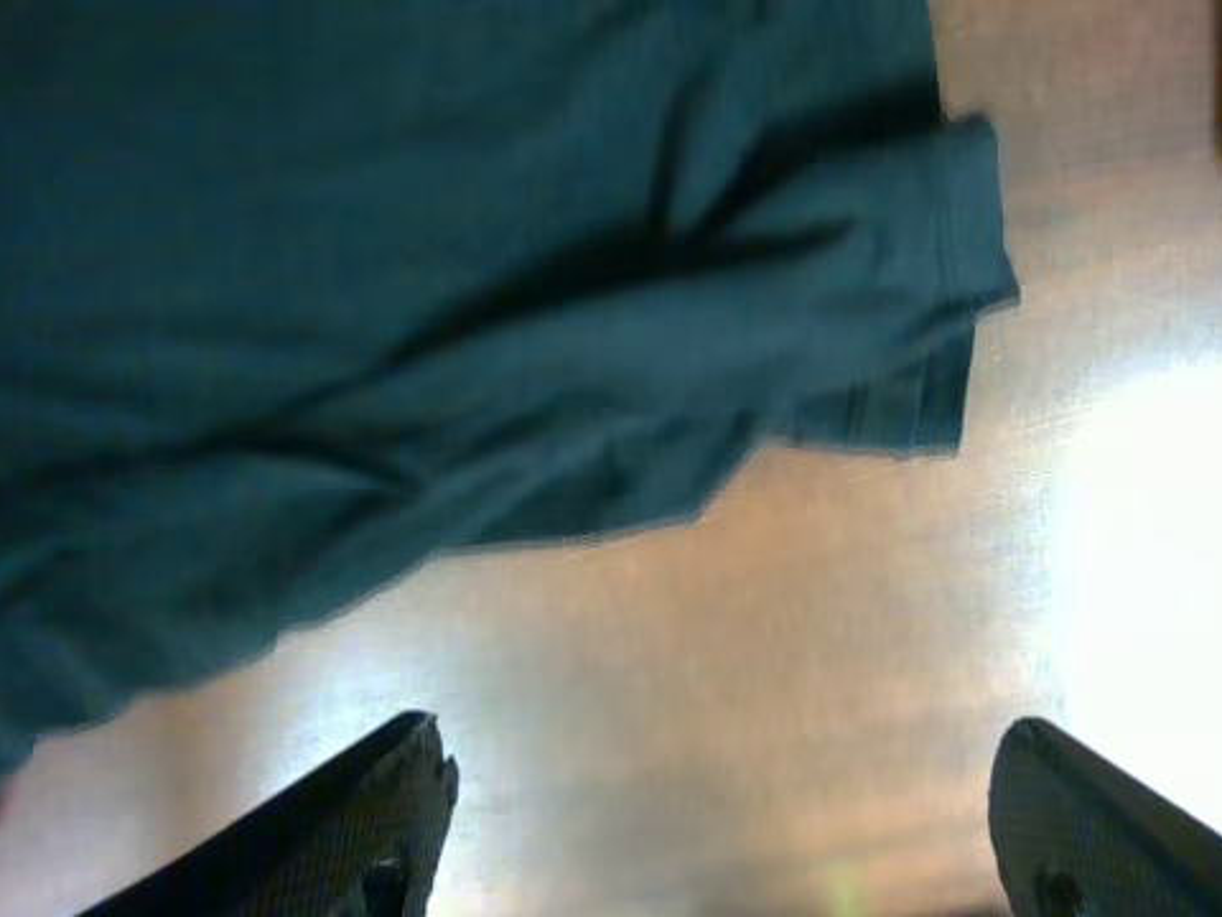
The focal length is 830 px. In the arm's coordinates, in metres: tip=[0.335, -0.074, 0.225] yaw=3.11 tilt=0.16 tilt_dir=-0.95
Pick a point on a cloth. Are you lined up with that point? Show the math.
Cloth: pixel (395, 276)
Where the gripper would land: (779, 377)
Offset right in the picture ~ -0.151 m
Offset up in the picture ~ 0.031 m
Picture right, in the arm's axes = (cos(yaw), sin(yaw)) = (cos(3.11), sin(3.11)) = (-1.000, 0.032)
Picture up, in the arm's axes = (-sin(yaw), cos(yaw)) = (-0.032, -1.000)
Move = offset right * picture right + offset up * picture up = -0.151 * (-1.000, 0.032) + 0.031 * (-0.032, -1.000) = (0.150, -0.036) m
Target = tip + move = (0.335, -0.074) + (0.150, -0.036) = (0.485, -0.110) m
Length of the move = sqrt(0.150**2 + (-0.036)**2) = 0.154 m
Lined up (within 0.02 m)? 0.154 >= 0.02, so no
